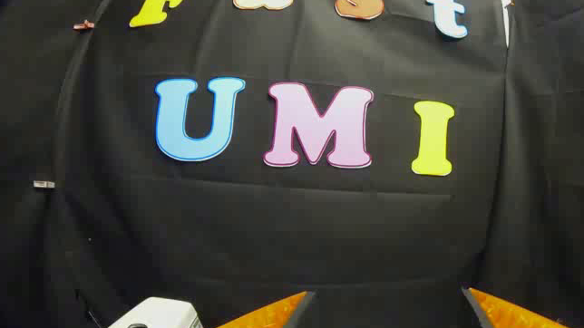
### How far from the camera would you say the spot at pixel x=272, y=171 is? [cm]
About 95.4 cm.

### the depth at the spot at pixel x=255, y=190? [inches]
About 37.3 in.

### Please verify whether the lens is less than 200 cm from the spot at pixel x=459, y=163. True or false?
True.

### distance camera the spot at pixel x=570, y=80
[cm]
About 65.1 cm.

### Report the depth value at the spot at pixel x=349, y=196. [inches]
About 37.6 in.

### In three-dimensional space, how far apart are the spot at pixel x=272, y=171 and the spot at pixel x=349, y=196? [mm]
About 267 mm.

